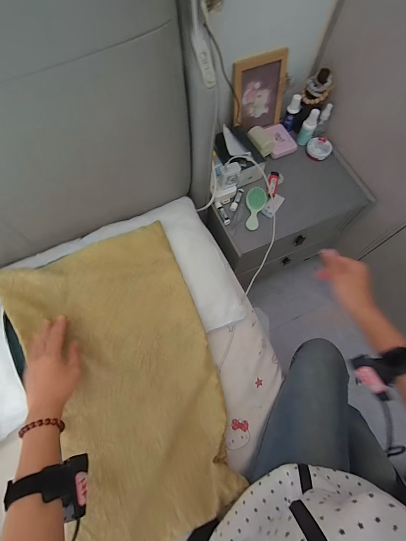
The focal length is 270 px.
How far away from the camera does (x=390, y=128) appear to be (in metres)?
0.727

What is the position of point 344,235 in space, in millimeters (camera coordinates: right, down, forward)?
(471, -116, 907)

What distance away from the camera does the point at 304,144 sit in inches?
31.71

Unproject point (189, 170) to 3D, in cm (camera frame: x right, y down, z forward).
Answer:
(-2.9, -21.3, 58.2)

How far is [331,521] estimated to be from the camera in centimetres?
23.6

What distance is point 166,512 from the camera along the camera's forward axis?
0.462 meters

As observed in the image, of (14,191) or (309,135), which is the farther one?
(309,135)

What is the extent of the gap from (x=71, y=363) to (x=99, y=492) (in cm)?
24.2

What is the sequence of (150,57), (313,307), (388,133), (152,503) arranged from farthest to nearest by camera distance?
(313,307) > (388,133) > (152,503) > (150,57)

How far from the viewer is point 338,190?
0.789m

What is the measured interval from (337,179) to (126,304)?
681 mm

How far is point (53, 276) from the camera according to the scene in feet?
1.559

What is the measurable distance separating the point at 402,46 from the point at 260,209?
50.0 centimetres

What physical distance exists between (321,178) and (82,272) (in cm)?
70.8

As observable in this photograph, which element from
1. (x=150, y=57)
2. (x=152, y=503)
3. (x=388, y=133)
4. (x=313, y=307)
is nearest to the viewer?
(x=150, y=57)

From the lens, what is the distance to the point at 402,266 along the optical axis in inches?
31.84

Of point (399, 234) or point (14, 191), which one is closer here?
point (14, 191)

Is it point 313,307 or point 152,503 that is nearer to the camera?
point 152,503

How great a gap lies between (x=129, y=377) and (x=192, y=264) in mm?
249

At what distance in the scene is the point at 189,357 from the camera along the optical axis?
535 mm

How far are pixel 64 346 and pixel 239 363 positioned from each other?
1.079 feet

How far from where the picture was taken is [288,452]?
1.404ft

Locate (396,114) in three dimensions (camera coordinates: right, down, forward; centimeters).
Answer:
(49.5, -39.9, 69.6)
